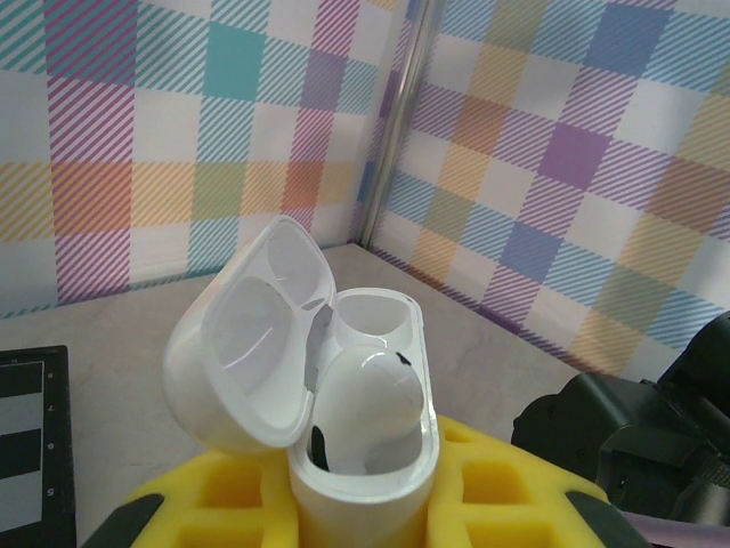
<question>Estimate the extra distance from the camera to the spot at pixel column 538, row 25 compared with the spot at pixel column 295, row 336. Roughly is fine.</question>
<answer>647 mm.</answer>
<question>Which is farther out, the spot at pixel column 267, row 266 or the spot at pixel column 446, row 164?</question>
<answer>The spot at pixel column 446, row 164.</answer>
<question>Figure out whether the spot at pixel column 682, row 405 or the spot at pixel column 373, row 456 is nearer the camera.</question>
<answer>The spot at pixel column 373, row 456.</answer>
